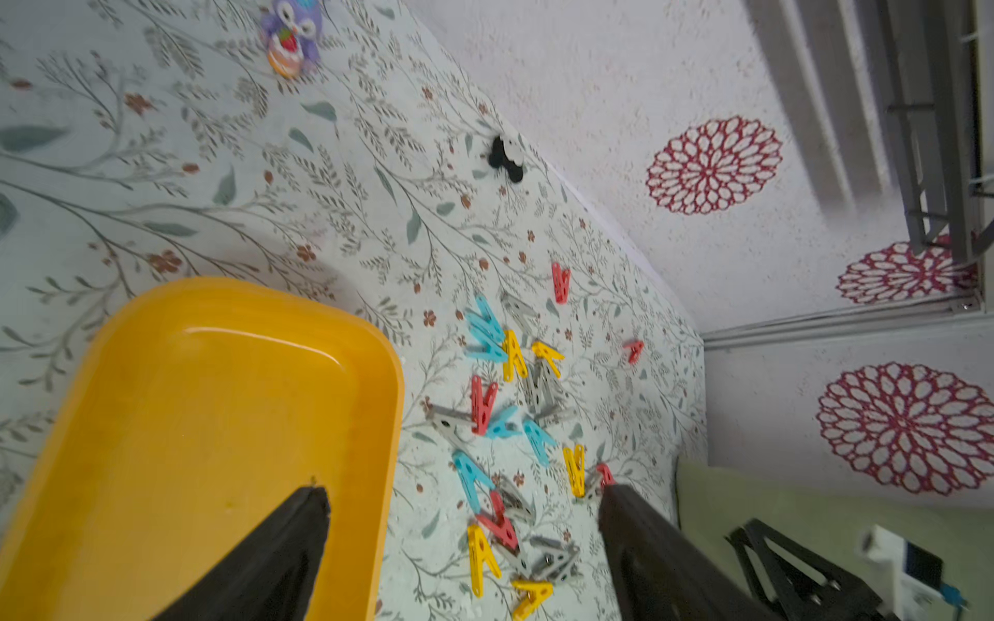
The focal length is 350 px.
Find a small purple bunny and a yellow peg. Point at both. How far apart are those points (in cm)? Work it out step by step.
Small purple bunny: at (291, 27), depth ≈ 27.1 cm
Yellow peg: at (481, 555), depth ≈ 32.0 cm
Gap across the image ≈ 44.5 cm
Depth gap = 32.0 - 27.1 = 4.9 cm
Straight-line distance = √(gap across the image² + depth gap²) = √(44.5² + 4.9²) = 44.8 cm
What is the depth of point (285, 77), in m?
0.294
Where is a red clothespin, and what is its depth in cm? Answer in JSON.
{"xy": [560, 275], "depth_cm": 48.0}
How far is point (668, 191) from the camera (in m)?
0.569
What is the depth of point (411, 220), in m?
0.347
